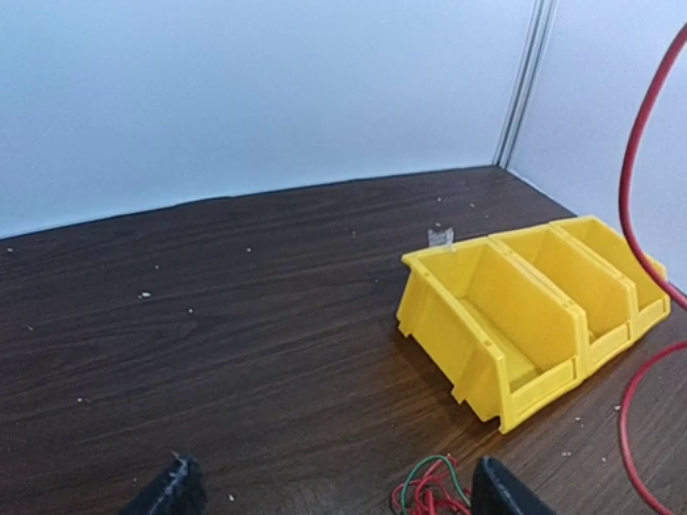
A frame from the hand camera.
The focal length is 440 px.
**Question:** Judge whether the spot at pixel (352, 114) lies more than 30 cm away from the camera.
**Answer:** Yes.

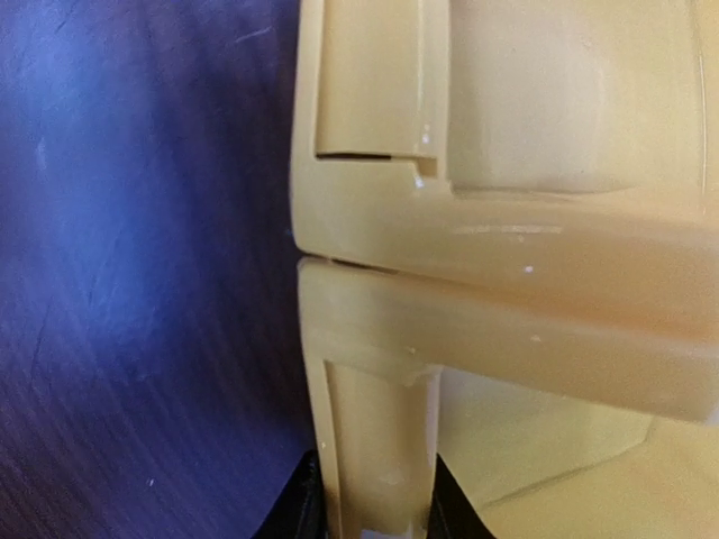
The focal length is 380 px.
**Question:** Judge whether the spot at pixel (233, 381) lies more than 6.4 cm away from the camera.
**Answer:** Yes.

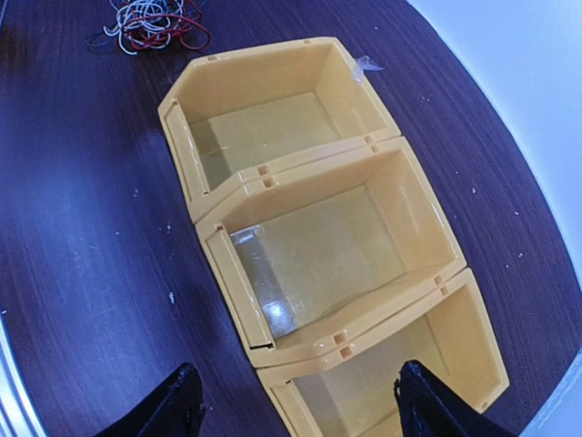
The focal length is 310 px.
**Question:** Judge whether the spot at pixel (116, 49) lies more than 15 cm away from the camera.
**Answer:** Yes.

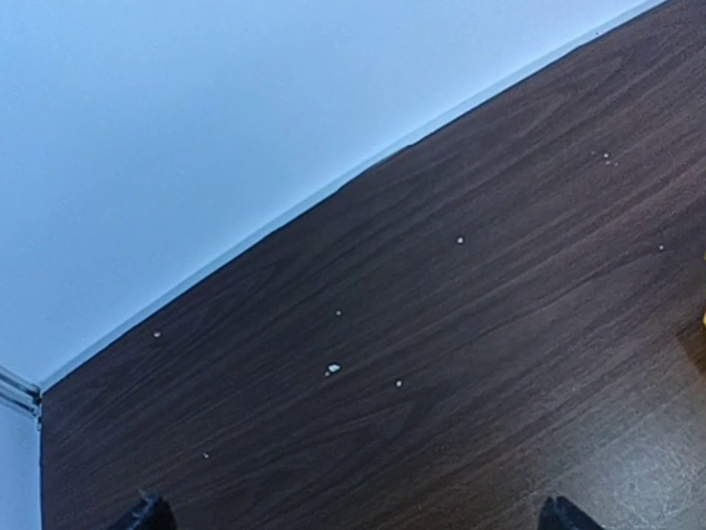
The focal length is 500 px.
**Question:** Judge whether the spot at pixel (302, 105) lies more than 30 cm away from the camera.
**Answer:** Yes.

